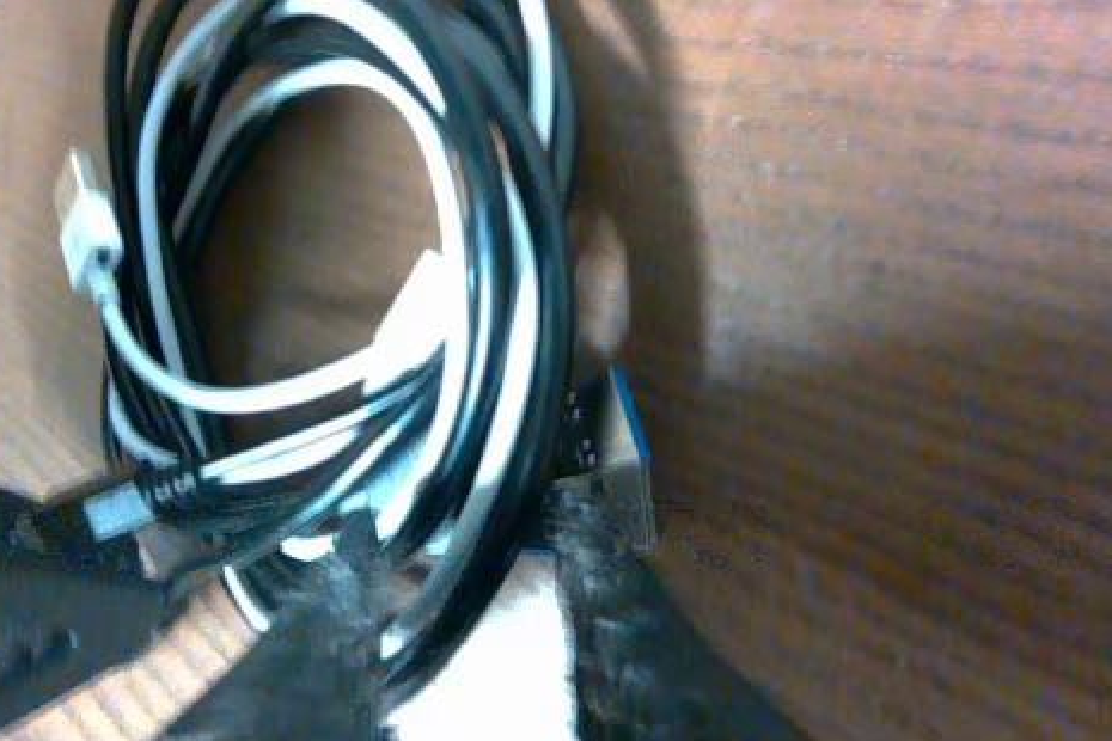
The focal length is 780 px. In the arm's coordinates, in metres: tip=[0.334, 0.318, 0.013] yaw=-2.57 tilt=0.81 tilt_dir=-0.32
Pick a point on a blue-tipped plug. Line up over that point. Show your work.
Blue-tipped plug: pixel (625, 457)
Where the gripper would land: (457, 593)
Offset right in the picture ≈ 0.017 m
Offset up in the picture ≈ 0.017 m
Picture right, in the arm's axes = (cos(yaw), sin(yaw)) = (cos(-2.57), sin(-2.57)) = (-0.841, -0.541)
Picture up, in the arm's axes = (-sin(yaw), cos(yaw)) = (0.541, -0.841)
Move = offset right * picture right + offset up * picture up = 0.017 * (-0.841, -0.541) + 0.017 * (0.541, -0.841) = (-0.005, -0.023) m
New position = tip + move = (0.334, 0.318) + (-0.005, -0.023) = (0.329, 0.295) m
Distance to move = sqrt((-0.005)^2 + (-0.023)^2) = 0.024 m
Lined up already (within 0.02 m)? 0.024 >= 0.02, so no
